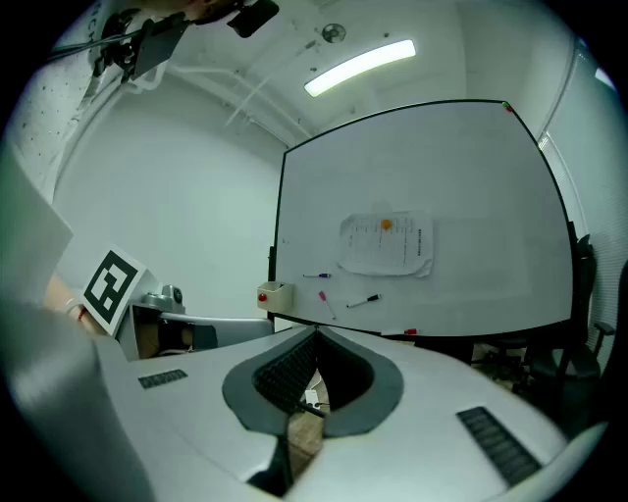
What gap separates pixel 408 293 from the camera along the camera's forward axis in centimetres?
38.3

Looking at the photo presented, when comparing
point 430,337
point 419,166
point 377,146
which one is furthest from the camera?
point 377,146

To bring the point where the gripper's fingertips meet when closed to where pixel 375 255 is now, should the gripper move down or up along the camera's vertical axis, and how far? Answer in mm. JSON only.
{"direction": "up", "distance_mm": 44}

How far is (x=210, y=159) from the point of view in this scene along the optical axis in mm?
1565

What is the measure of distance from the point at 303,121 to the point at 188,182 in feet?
7.463

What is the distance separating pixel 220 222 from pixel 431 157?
82.03 inches

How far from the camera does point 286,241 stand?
0.669m

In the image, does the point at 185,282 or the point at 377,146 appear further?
the point at 185,282

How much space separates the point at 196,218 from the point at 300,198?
1.593m

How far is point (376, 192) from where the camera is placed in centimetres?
47.2

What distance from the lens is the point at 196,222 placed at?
148.1 centimetres

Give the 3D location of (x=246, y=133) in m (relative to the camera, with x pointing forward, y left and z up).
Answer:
(1.945, 1.133, 1.973)

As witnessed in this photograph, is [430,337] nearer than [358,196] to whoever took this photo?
Yes

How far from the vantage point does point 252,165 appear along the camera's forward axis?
2.042 m

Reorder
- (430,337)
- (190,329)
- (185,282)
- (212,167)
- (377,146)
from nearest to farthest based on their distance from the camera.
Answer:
(190,329)
(430,337)
(377,146)
(185,282)
(212,167)

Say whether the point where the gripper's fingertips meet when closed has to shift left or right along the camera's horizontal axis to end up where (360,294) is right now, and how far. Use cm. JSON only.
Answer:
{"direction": "right", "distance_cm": 15.4}

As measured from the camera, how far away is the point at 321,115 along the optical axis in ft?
7.034

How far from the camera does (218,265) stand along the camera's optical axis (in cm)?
165.4

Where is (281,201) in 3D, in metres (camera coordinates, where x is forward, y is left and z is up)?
(0.728, 0.175, 0.262)

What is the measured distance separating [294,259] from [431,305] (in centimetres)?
51.7

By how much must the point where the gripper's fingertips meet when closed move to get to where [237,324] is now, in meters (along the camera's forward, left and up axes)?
(0.014, 0.064, -0.013)

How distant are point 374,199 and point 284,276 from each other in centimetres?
48.3

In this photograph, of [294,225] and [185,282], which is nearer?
[294,225]

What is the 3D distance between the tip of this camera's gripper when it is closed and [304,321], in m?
0.510

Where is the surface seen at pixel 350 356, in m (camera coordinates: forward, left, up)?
(0.071, -0.019, -0.057)

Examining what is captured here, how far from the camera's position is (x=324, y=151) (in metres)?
0.620

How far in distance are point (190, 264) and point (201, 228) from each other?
0.439m
